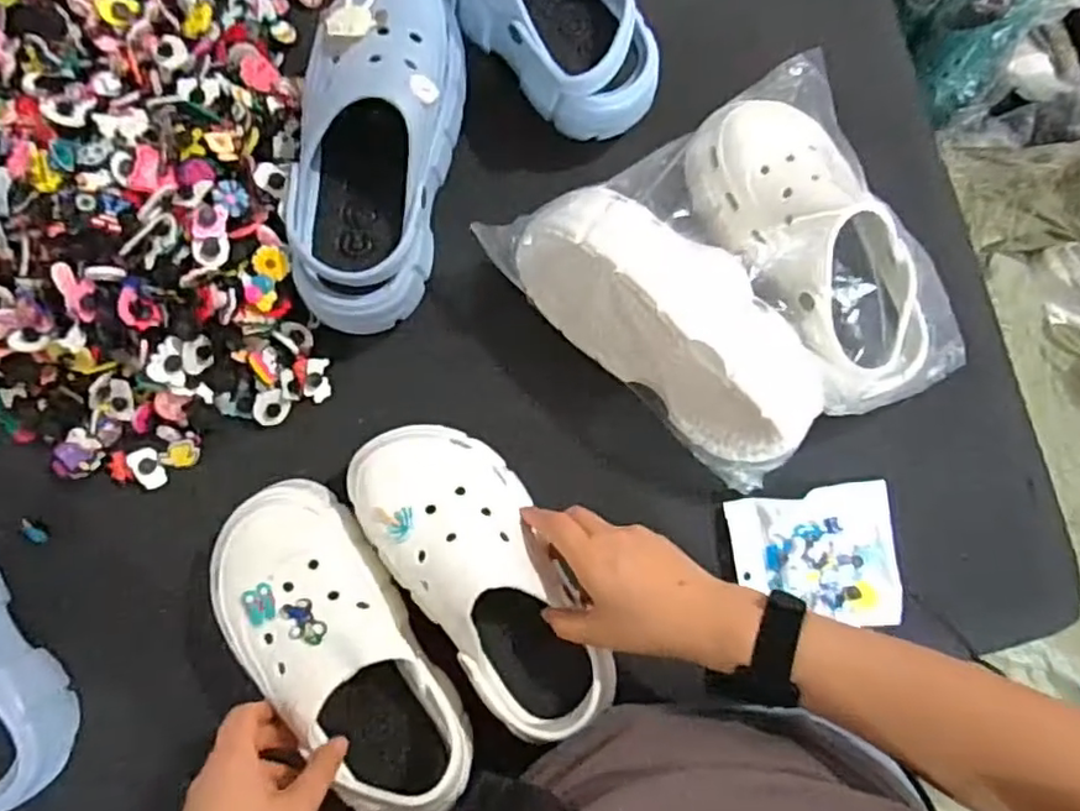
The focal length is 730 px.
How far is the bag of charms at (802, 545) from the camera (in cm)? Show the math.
Edge pixels: (731, 551), (896, 551)
True span: about 13.4 cm
Span in pixels = 896 - 731 = 165 px
Depth = focal length * true span / span in pixels = 730 * 13.4 / 165 = 59.3 cm
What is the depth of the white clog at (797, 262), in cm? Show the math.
Edge pixels: (724, 107), (915, 393)
True span: about 26.1 cm
Span in pixels = sqrt((915 - 724)^2 + (393 - 107)^2) = 344 px
Depth = focal length * true span / span in pixels = 730 * 26.1 / 344 = 55.4 cm
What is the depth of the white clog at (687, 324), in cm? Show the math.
Edge pixels: (532, 213), (806, 435)
True span: about 26.1 cm
Span in pixels = sqrt((806 - 532)^2 + (435 - 213)^2) = 353 px
Depth = focal length * true span / span in pixels = 730 * 26.1 / 353 = 54.0 cm
